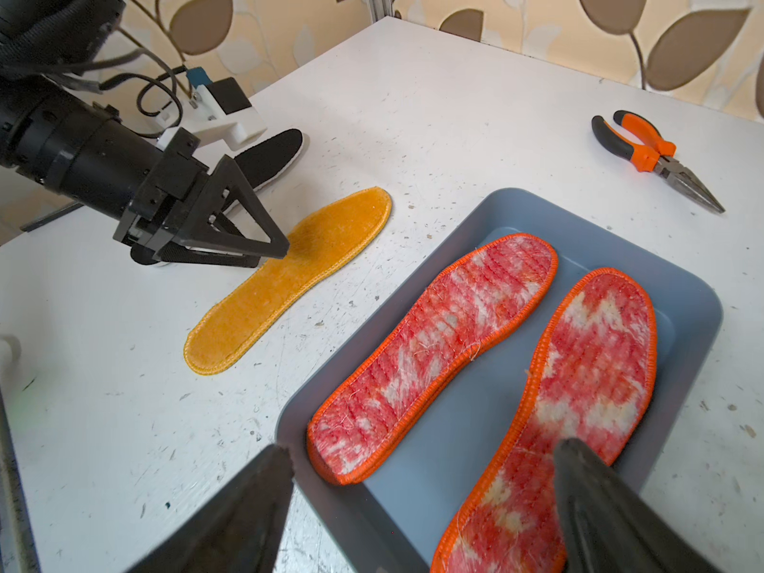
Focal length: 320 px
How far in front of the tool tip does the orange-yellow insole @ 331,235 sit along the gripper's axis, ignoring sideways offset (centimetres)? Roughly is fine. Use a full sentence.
Along the tool axis, the orange-yellow insole @ 331,235 sits beyond the tool tip by 26 cm.
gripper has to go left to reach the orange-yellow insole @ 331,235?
yes
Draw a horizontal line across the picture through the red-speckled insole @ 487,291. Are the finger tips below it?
Yes.
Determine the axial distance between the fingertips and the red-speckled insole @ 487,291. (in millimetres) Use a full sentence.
The gripper's remaining advance to be level with the red-speckled insole @ 487,291 is 169 mm.
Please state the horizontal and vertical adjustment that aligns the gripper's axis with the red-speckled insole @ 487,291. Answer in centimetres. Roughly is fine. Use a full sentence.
In the gripper's own frame, pointing the fingers straight at the red-speckled insole @ 487,291 calls for a shift of 6 cm right and 4 cm down.
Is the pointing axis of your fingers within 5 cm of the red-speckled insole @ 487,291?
no
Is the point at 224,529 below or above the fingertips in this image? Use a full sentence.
In the image, the point at 224,529 is below the fingertips.
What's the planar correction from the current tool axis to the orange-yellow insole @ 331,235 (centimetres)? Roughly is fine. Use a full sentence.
The alignment correction needed for the orange-yellow insole @ 331,235 in the end effector's frame is 9 cm left and 2 cm down.
